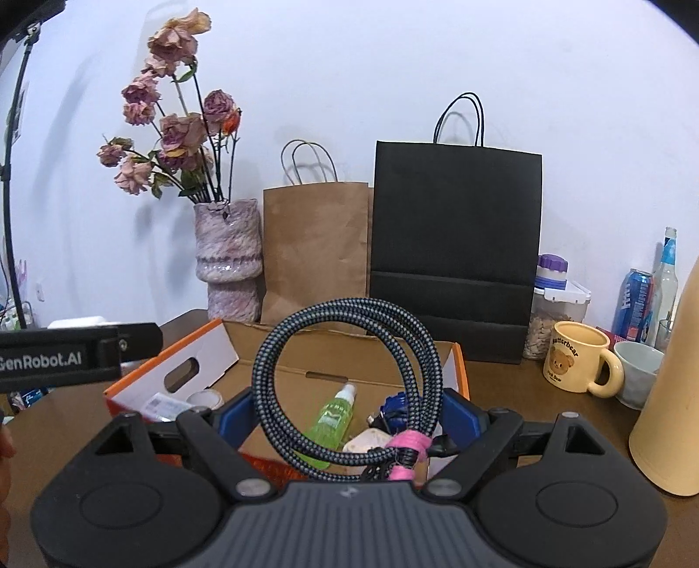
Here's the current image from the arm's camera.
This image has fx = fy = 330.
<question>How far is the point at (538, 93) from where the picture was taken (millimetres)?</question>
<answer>Roughly 409 mm.</answer>
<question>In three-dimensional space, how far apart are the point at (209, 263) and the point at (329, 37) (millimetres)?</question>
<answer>Roughly 502 mm.</answer>
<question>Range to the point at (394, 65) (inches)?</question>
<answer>Roughly 18.0 in.</answer>
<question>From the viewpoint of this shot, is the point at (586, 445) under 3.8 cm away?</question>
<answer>No.</answer>
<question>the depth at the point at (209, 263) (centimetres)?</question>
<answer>Roughly 53.8 cm.</answer>
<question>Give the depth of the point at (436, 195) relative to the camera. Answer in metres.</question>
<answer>Roughly 0.430 m.</answer>
